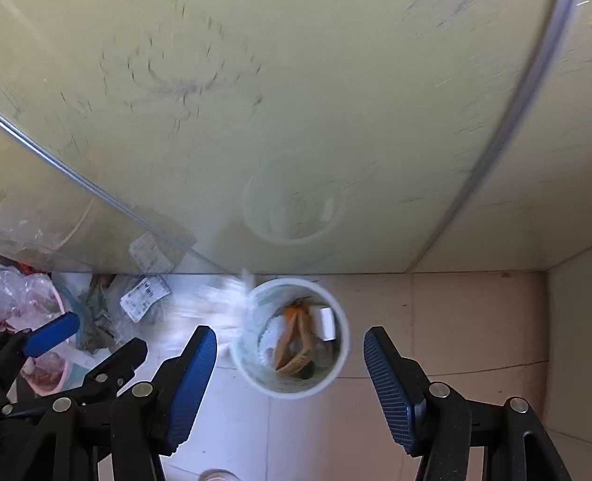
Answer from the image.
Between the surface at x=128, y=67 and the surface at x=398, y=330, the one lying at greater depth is the surface at x=398, y=330.
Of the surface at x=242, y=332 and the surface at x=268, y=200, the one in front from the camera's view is the surface at x=268, y=200.
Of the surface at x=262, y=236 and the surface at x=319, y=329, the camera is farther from the surface at x=319, y=329.
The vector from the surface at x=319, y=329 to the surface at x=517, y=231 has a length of 305mm.
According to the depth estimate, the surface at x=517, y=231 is 222mm from the camera.
